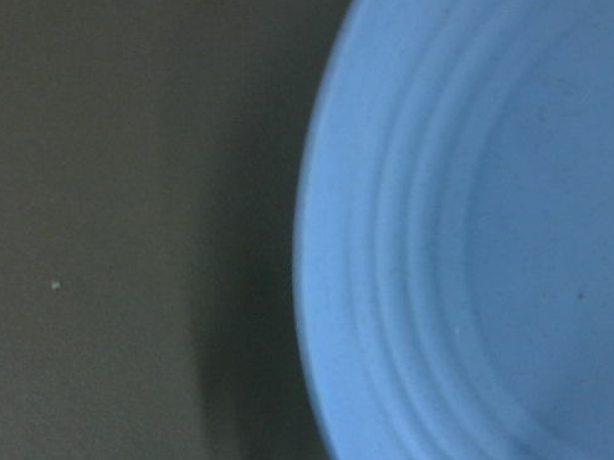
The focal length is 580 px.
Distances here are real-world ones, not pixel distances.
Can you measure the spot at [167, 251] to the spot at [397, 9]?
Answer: approximately 77 millimeters
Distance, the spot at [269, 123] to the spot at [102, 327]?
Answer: approximately 64 millimeters
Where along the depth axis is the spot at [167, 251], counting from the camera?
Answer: approximately 143 millimeters
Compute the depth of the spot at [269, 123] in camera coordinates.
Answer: approximately 141 millimeters
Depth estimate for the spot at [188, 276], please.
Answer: approximately 144 millimeters
